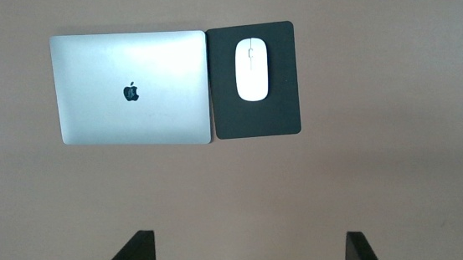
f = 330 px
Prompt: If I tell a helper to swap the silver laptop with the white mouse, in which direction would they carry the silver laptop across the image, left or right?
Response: Right

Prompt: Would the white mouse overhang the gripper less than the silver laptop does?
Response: Yes

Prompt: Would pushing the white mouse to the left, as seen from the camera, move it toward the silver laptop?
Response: Yes

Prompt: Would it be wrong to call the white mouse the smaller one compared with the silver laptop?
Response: No

